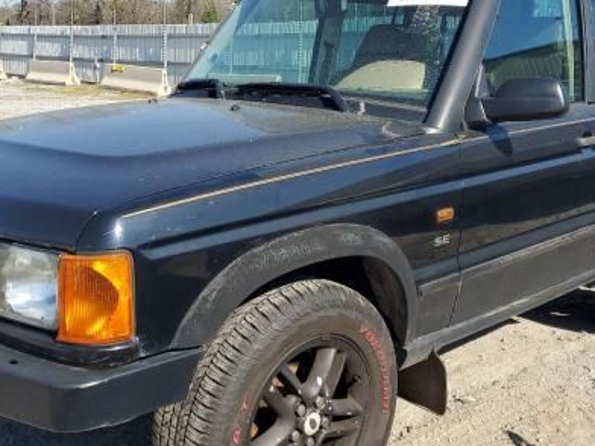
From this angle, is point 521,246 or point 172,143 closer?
point 172,143

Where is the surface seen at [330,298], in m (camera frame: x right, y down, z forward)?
(0.11, 0.25, 2.58)

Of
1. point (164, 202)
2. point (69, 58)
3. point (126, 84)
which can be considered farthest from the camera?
point (69, 58)

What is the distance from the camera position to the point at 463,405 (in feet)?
12.3

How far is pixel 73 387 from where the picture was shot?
6.77 ft

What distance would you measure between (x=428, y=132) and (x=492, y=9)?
0.65m

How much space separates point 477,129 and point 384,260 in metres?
0.74

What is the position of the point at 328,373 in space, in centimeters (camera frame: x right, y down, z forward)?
(11, 52, 270)

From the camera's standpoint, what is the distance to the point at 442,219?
2983 millimetres

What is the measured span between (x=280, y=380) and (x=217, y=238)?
0.61 meters

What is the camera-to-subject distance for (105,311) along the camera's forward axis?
213cm

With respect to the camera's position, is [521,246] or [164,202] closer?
[164,202]

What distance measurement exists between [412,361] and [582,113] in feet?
4.88

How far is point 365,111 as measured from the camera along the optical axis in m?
3.20

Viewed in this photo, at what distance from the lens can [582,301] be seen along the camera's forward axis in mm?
5444

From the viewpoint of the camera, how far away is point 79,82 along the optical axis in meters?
26.0

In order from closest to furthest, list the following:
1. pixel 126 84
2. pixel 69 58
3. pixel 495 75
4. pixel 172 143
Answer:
pixel 172 143, pixel 495 75, pixel 126 84, pixel 69 58

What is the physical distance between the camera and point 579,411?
375 cm

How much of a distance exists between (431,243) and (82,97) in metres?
19.3

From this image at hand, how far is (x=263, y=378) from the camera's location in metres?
2.42

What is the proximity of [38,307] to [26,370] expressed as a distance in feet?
0.60

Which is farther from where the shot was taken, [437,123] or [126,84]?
[126,84]

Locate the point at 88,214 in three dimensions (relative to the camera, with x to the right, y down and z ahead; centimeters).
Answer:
(-57, -2, 213)
